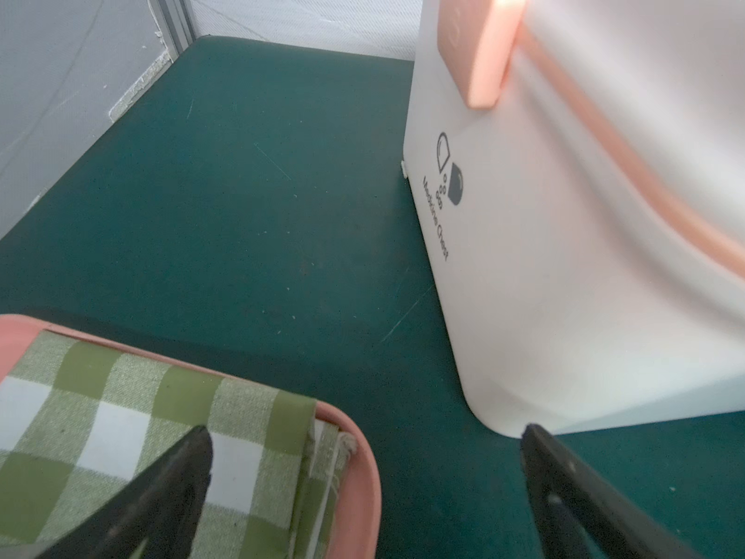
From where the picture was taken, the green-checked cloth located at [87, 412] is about 133 mm away.
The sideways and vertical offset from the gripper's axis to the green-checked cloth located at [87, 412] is 119 mm to the left and 22 mm down.
